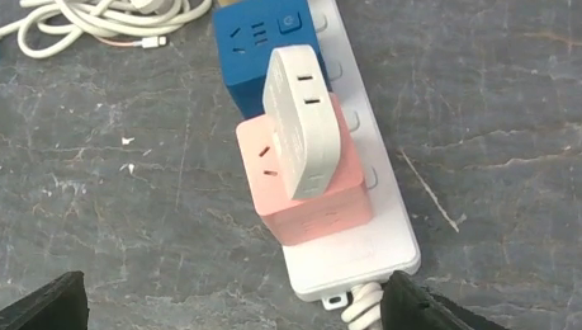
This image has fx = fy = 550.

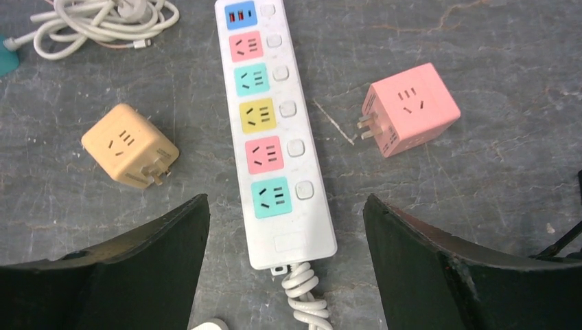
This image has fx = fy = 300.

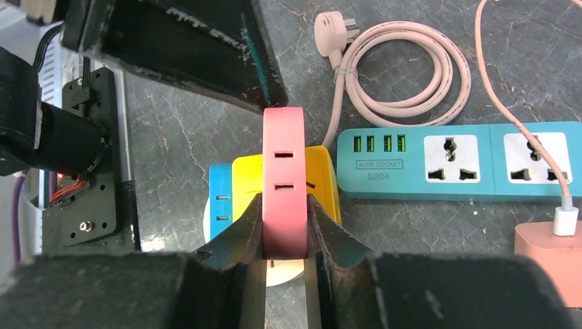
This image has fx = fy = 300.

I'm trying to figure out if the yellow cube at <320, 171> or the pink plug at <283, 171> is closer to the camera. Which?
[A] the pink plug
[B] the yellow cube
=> A
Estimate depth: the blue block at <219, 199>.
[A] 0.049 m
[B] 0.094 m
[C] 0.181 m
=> C
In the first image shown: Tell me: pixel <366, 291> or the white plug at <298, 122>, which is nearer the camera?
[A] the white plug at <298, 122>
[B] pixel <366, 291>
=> A
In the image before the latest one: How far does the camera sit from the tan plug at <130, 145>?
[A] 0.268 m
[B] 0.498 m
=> A
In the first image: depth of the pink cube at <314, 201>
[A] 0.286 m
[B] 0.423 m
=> A
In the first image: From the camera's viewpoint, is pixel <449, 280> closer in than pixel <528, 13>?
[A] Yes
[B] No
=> A
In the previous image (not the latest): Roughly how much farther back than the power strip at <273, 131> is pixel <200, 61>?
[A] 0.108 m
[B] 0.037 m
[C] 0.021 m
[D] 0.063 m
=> D
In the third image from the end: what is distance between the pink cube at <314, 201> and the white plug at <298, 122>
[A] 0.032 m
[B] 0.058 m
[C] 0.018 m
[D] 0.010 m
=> B
